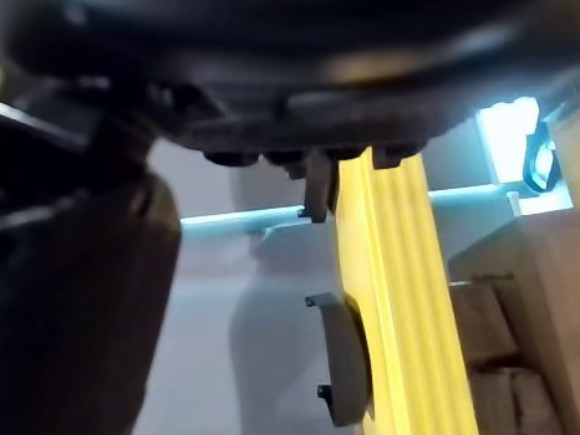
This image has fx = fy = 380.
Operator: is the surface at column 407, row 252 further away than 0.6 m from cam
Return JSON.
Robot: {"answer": false}
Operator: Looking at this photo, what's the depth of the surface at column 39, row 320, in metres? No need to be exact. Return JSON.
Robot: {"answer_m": 0.05}
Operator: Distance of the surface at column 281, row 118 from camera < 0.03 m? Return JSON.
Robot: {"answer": false}
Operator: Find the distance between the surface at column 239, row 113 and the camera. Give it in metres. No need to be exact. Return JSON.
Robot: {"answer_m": 0.06}
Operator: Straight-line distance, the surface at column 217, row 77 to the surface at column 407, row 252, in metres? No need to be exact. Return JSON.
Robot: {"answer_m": 0.23}
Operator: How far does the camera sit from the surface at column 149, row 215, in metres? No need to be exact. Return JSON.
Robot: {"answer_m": 0.07}
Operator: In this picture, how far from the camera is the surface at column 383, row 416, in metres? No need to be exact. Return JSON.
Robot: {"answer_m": 0.26}
